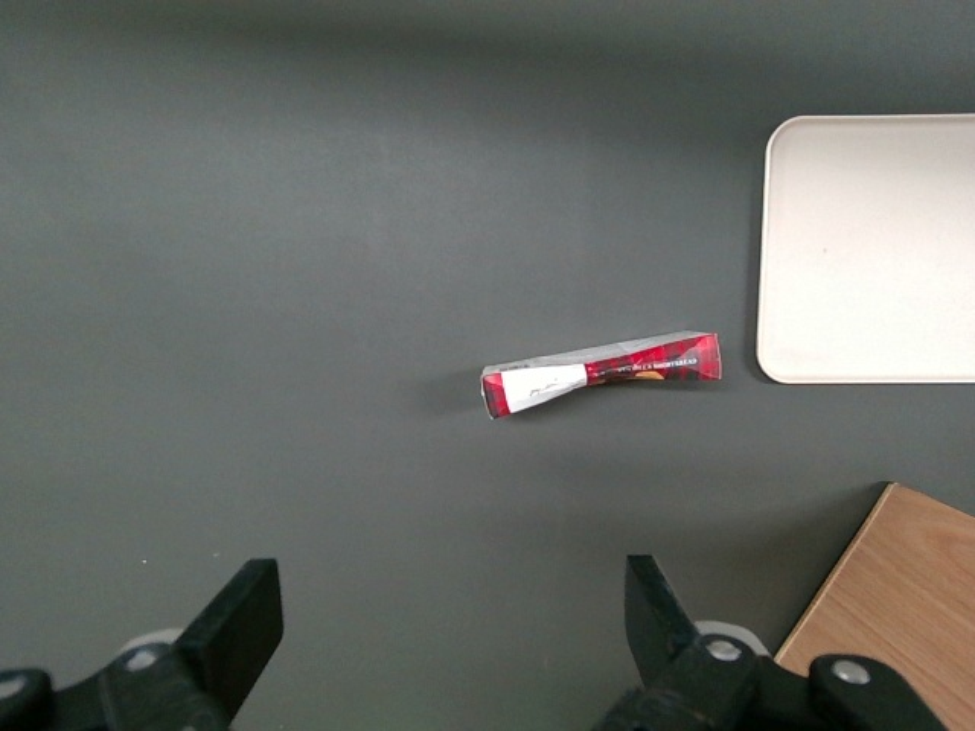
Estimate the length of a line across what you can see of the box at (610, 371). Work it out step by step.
True size: about 21.5 cm
Edges: (480, 394), (719, 352)
Apparent size = sqrt((719 - 480)^2 + (394 - 352)^2) = 243 px
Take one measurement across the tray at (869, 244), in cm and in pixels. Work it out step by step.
True size: about 26.8 cm
Edges: (865, 116), (865, 383)
Apparent size = 383 - 116 = 267 px
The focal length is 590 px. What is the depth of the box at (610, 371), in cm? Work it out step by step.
Depth = focal length * true size / apparent size = 590 * 21.5 / 243 = 52.2 cm
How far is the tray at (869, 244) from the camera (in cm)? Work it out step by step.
Depth = focal length * true size / apparent size = 590 * 26.8 / 267 = 59.2 cm
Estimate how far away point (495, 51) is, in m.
0.588
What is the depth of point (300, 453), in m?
0.651
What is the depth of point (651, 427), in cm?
63.3
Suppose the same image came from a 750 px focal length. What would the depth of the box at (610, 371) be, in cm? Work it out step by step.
Depth = focal length * true size / apparent size = 750 * 21.5 / 243 = 66.4 cm
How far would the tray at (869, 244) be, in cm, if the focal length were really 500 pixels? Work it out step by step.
Depth = focal length * true size / apparent size = 500 * 26.8 / 267 = 50.2 cm
